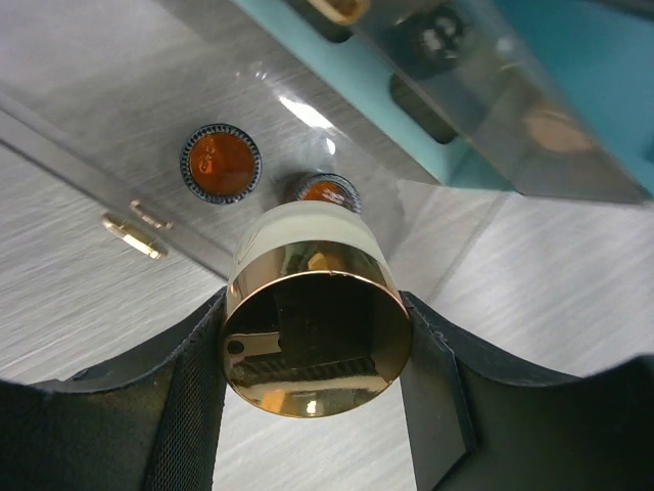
(1) Of the two ends of the x-interval covering the gold clasp at pixel column 135, row 233 and the gold-lidded jar at pixel column 317, row 329, which, left or right, is set by the gold-lidded jar at pixel column 317, row 329?
Solution: Right.
(2) If I want a cropped picture showing the gold-lidded jar at pixel column 317, row 329 without the gold clasp at pixel column 135, row 233, should I cut from the right or left side?
Solution: Left.
(3) Does the gold clasp at pixel column 135, row 233 fall short of being as close to the camera as the gold-lidded jar at pixel column 317, row 329?
Solution: Yes.
